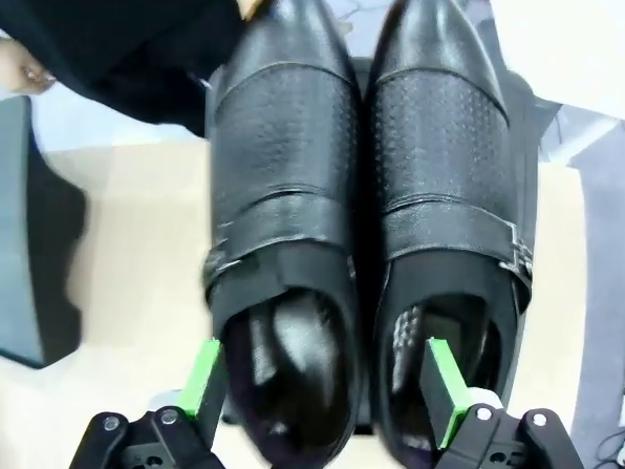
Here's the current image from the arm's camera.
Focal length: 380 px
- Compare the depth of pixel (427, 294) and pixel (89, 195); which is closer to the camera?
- pixel (427, 294)
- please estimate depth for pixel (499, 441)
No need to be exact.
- approximately 9 cm
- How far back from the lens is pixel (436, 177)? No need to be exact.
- approximately 15 cm
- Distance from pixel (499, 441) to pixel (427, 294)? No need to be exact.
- approximately 6 cm
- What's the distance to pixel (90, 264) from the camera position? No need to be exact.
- approximately 35 cm
